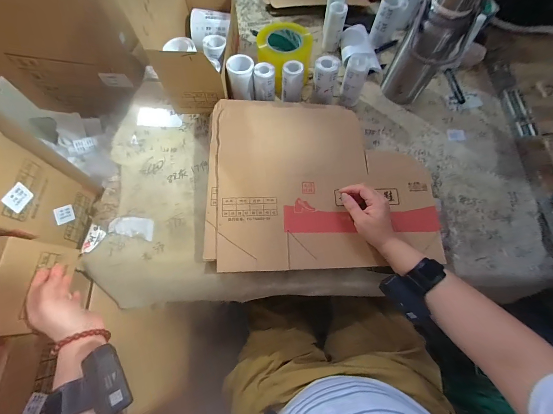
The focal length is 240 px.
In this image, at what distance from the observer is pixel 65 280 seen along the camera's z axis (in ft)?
1.321

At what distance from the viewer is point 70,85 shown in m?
0.938

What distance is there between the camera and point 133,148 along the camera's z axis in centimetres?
53.8

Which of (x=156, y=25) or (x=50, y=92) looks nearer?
(x=156, y=25)

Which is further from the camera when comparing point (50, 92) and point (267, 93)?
point (50, 92)

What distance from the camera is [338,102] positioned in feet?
1.988

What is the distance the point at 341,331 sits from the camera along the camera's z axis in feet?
1.888

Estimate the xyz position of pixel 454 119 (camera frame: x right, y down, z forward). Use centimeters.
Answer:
(44.9, -22.0, 61.2)

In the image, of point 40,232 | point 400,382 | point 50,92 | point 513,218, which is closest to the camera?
point 40,232

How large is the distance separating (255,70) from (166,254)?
0.413 metres

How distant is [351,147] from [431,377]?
0.498 metres

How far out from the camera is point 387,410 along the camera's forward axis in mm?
354

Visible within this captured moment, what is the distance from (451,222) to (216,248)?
501mm

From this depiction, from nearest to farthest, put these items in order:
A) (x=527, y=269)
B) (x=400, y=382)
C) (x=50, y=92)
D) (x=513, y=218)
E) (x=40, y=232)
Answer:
1. (x=40, y=232)
2. (x=400, y=382)
3. (x=527, y=269)
4. (x=513, y=218)
5. (x=50, y=92)

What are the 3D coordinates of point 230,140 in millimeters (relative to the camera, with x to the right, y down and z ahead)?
(-92, -133, 487)

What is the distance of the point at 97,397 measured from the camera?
10.33 inches

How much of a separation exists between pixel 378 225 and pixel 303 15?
69.5cm

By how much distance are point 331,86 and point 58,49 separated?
0.967 m

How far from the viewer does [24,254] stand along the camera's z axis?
0.361 metres

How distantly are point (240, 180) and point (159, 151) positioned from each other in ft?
0.705

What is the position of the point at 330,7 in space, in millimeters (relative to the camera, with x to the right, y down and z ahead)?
(134, -499, 607)

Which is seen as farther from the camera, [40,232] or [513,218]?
[513,218]

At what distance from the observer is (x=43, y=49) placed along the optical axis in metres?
0.834
